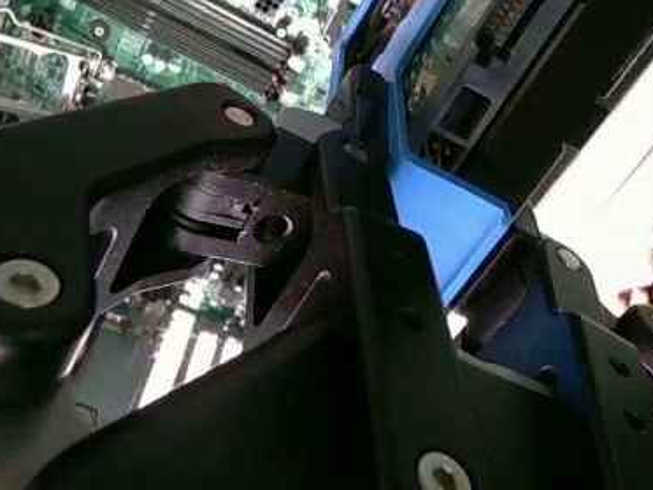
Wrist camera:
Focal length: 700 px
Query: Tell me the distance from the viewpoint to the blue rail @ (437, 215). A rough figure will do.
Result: 13 centimetres
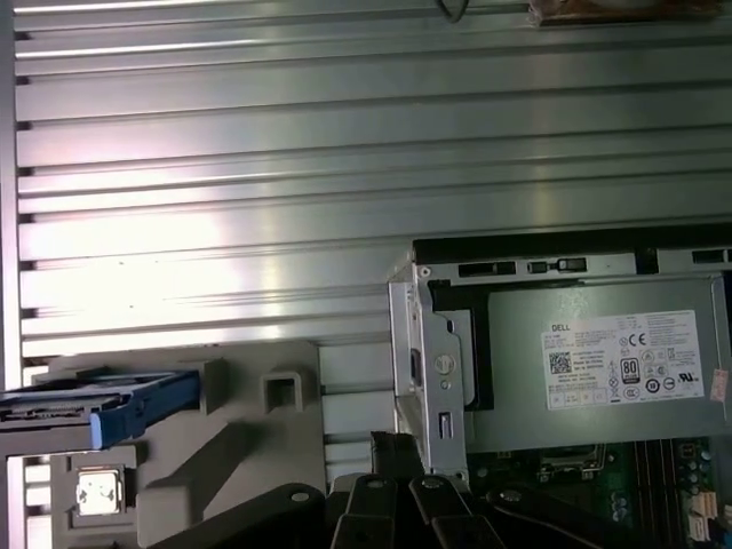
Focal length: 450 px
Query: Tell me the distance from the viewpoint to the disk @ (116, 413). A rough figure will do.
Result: 21 centimetres
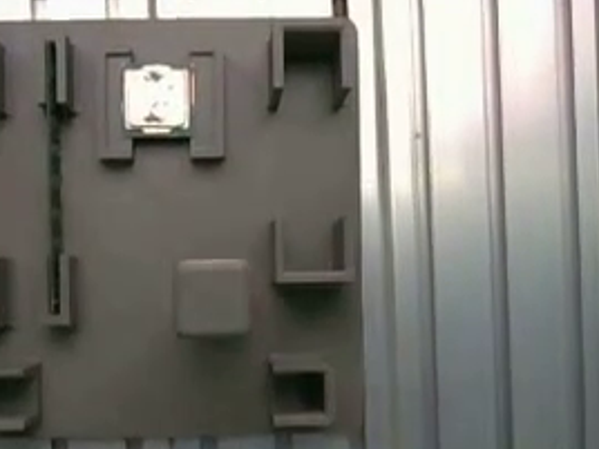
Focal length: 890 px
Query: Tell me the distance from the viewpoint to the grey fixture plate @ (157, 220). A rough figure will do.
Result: 46 centimetres
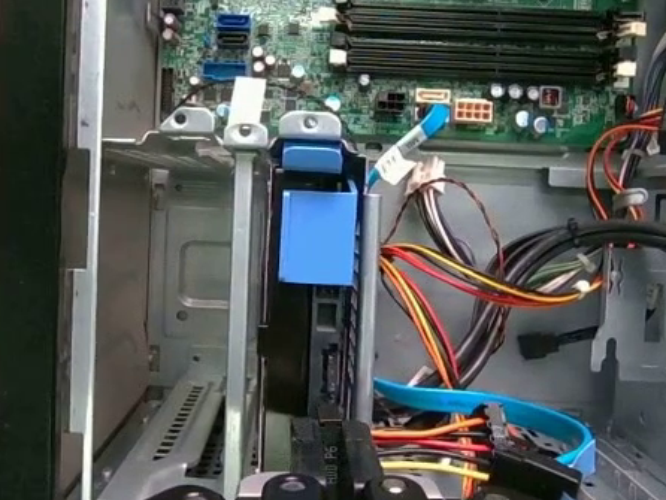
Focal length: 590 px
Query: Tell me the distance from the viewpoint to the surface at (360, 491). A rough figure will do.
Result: 11 centimetres
